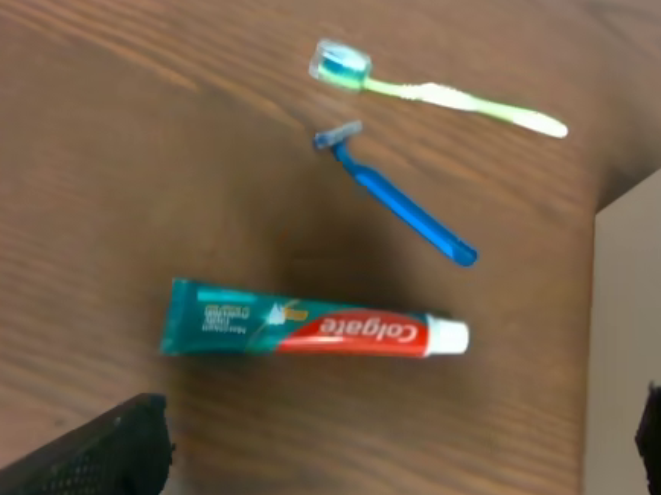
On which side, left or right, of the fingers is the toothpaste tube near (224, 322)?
That's left.
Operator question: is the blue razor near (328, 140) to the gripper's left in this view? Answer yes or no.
yes
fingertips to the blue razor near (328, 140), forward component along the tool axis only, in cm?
Estimated 21 cm.
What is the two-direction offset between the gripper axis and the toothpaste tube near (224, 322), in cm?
The gripper should go 8 cm left and 6 cm down.
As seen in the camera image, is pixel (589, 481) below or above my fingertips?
Pixel (589, 481) appears below the fingertips in the camera image.
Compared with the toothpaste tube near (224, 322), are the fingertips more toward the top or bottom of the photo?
The fingertips are closer to the bottom edge than the toothpaste tube near (224, 322).
